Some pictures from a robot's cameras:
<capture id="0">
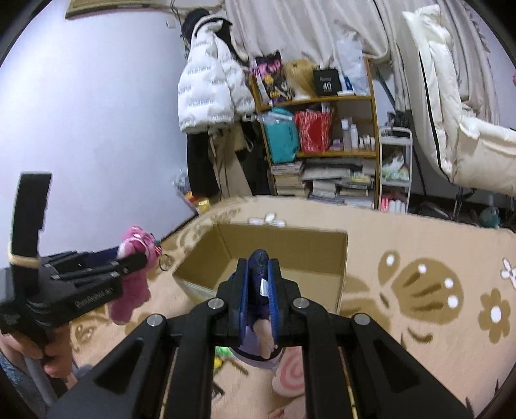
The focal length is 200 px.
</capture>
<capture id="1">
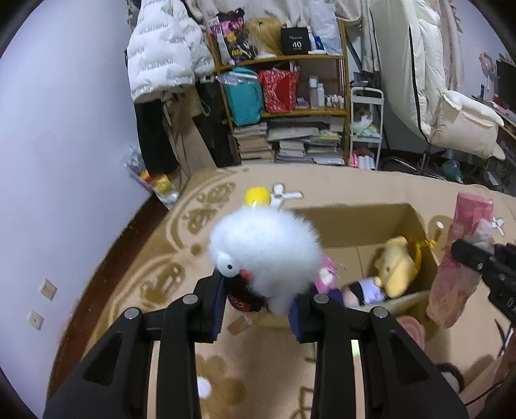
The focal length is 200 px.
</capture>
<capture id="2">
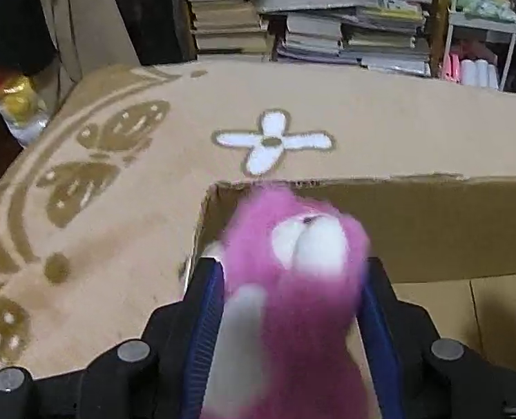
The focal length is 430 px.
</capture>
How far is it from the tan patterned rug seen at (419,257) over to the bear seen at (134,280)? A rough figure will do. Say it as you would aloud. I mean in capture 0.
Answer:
Fifty centimetres
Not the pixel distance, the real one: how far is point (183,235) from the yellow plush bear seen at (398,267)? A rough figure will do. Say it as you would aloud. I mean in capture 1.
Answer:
Forty-three centimetres
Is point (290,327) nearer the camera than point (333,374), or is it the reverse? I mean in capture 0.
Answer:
Point (333,374)
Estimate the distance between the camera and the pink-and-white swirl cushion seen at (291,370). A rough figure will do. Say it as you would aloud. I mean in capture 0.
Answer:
Eighteen centimetres
